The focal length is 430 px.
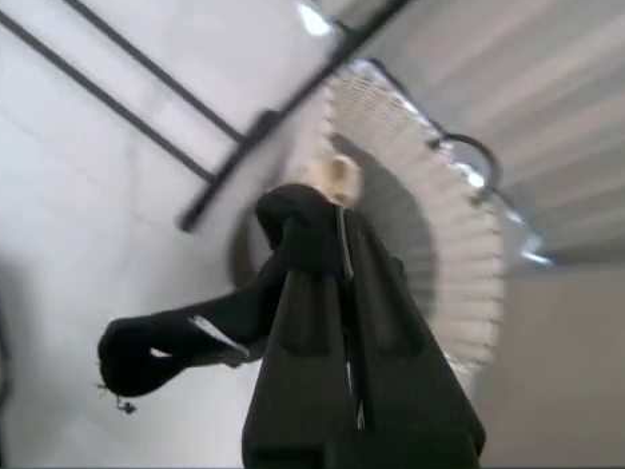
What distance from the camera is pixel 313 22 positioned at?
1.36m

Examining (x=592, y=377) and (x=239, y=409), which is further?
(x=592, y=377)

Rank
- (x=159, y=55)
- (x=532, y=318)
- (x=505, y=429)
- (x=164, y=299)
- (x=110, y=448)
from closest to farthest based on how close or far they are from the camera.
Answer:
(x=110, y=448) < (x=164, y=299) < (x=159, y=55) < (x=505, y=429) < (x=532, y=318)

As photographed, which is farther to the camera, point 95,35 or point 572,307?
point 572,307

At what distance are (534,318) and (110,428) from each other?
1.21m

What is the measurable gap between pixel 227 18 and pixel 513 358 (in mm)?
1295

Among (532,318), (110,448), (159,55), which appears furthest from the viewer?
(532,318)

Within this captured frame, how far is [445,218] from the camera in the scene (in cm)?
88.3

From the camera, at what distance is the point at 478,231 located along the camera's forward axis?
831 millimetres

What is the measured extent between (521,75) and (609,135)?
0.31 metres

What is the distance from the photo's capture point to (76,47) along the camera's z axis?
0.93 meters

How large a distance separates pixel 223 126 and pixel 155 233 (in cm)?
33.2

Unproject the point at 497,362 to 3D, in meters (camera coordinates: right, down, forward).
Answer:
(0.564, 0.393, 1.339)

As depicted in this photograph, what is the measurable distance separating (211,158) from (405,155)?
47.1 centimetres

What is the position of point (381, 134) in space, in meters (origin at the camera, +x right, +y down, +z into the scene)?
(0.131, -0.193, 0.841)

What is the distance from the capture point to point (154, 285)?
2.956ft

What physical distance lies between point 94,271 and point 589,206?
157.7 centimetres

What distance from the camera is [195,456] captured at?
2.825 feet

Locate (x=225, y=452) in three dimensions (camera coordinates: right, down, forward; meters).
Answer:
(-0.185, 0.457, 0.895)

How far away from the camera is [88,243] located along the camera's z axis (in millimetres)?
849

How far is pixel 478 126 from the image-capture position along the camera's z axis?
4.774ft

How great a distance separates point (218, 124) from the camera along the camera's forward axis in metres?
1.08

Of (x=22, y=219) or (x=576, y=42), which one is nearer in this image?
(x=22, y=219)
